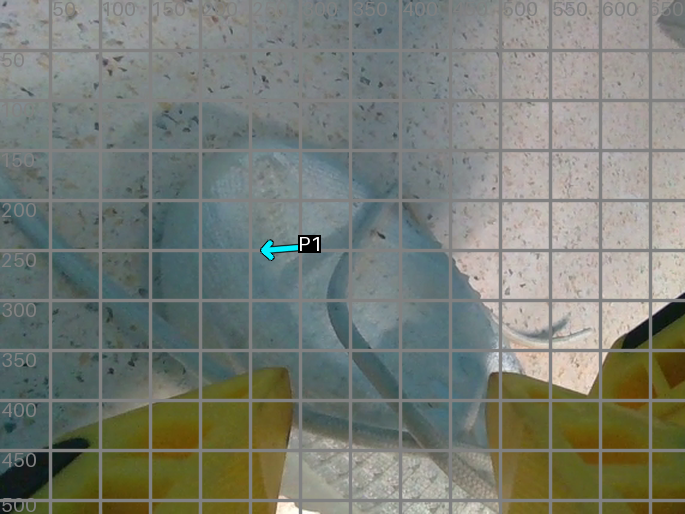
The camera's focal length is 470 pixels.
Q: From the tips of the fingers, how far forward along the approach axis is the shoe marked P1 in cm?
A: Roughly 3.5 cm
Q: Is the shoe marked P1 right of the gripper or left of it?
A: Left
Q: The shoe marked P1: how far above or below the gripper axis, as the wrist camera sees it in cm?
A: Up by 1.3 cm
